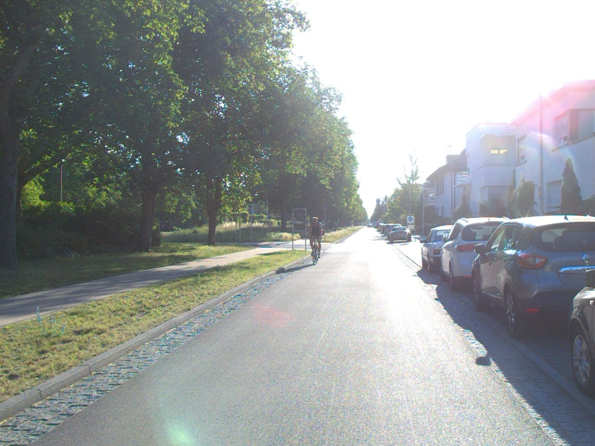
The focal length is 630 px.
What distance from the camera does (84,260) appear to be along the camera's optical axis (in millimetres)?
19438

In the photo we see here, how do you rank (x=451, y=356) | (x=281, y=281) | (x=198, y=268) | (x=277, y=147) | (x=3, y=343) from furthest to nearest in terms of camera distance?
(x=277, y=147) > (x=198, y=268) > (x=281, y=281) > (x=3, y=343) > (x=451, y=356)

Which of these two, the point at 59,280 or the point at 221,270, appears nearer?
the point at 59,280

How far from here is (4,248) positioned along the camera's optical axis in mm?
15492

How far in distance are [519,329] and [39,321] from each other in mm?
6606

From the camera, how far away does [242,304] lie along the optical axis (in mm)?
11952

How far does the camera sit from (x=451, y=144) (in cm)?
4676

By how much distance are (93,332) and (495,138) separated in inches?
1947

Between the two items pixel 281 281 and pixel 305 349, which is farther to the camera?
pixel 281 281

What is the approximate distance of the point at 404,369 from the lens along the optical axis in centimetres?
649

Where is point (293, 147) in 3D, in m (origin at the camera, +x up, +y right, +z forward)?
(3.71, -0.18, 32.61)

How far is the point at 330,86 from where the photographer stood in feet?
106

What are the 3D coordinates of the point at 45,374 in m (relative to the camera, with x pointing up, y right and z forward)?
(-1.42, -2.47, 6.37)

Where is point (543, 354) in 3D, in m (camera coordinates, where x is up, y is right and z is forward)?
(-1.46, 2.87, 7.25)

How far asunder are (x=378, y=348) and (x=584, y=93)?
2607 centimetres

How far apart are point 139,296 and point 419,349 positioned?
6668 millimetres

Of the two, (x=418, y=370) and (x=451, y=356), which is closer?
(x=418, y=370)

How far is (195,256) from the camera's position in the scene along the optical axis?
2510cm

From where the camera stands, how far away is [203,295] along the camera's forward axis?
41.8 feet

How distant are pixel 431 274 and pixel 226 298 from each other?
24.3ft

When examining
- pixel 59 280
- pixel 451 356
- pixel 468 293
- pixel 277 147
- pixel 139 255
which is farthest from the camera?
pixel 277 147

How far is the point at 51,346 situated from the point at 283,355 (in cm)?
283

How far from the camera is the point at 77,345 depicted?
7877mm
